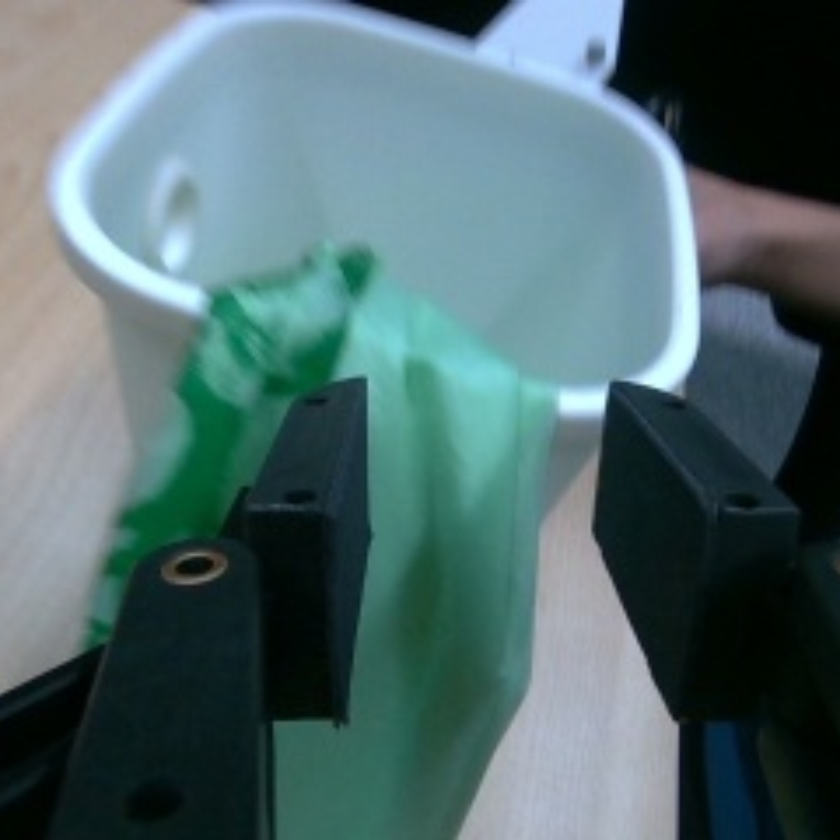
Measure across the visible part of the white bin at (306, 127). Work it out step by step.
True span ~ 13.4 cm
Edges: (52, 205), (695, 282)
Span in the image = sqrt((695 - 52)**2 + (282 - 205)**2) = 648 px
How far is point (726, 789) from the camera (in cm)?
28.9
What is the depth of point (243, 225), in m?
0.23
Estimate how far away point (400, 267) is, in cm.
25.2
